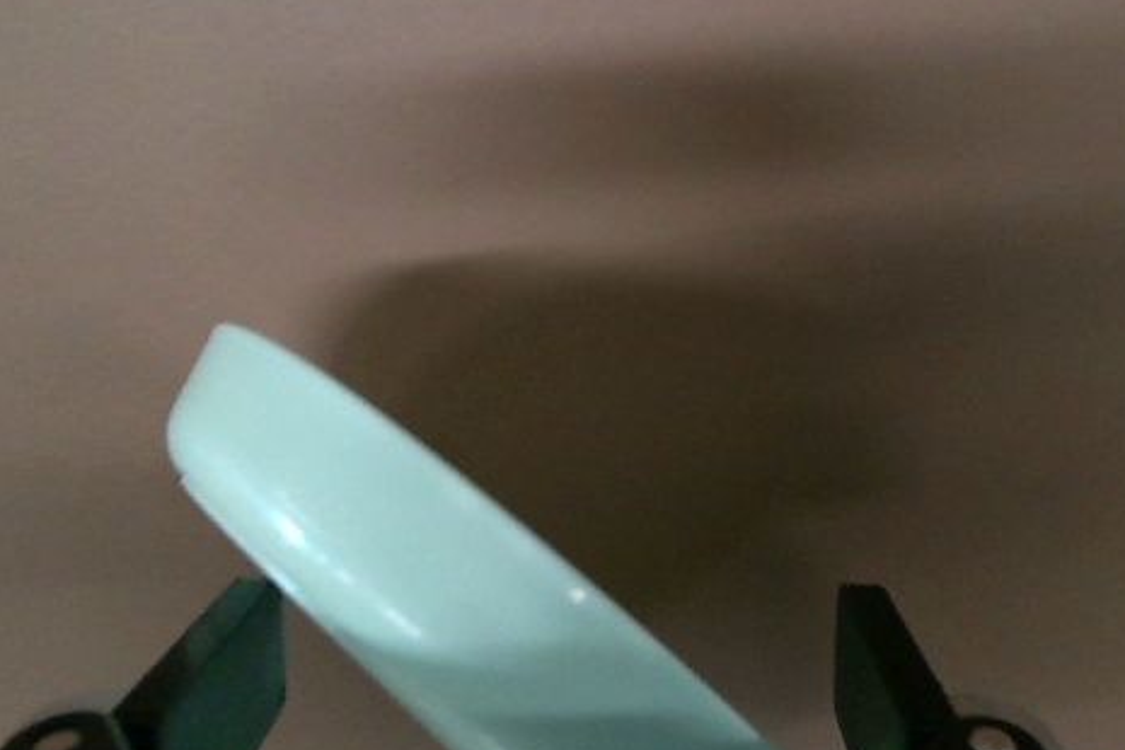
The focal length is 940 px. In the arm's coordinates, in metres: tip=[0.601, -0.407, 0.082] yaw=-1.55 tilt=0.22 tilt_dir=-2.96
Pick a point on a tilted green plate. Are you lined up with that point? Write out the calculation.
Tilted green plate: at (443, 603)
Spot straight below the gripper: (569, 405)
Error right in the picture ≈ -0.012 m
Error up in the picture ≈ 0.034 m (as if seen from straight overhead; perspective puts the point's pixel below the landing spot)
Picture right, in the arm's axes = (cos(yaw), sin(yaw)) = (cos(-1.55), sin(-1.55)) = (0.021, -1.000)
Picture up, in the arm's axes = (-sin(yaw), cos(yaw)) = (1.000, 0.021)
Move = error right · picture right + error up · picture up = -0.012 · (0.021, -1.000) + 0.034 · (1.000, 0.021) = (0.034, 0.013) m
New position = tip + move = (0.601, -0.407) + (0.034, 0.013) = (0.635, -0.394) m
Distance to move = √(0.034² + 0.013²) = 0.036 m
Lined up (within 0.02 m)? 0.036 ≥ 0.02, so no
